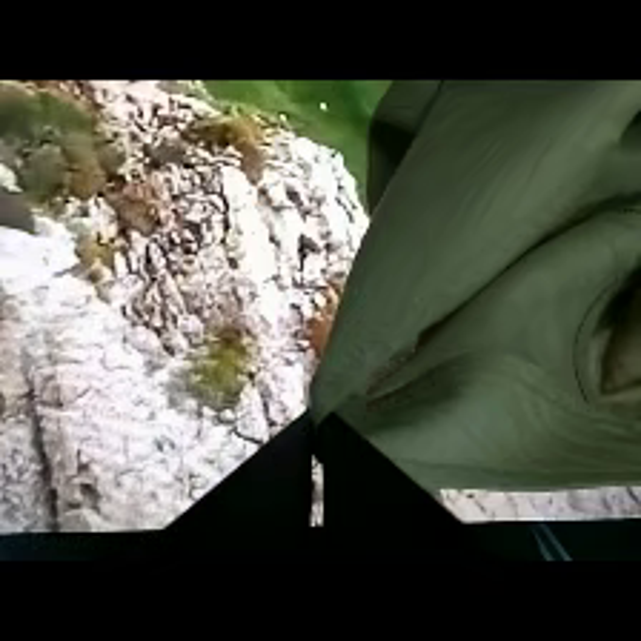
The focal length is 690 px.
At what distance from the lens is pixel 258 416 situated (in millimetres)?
264
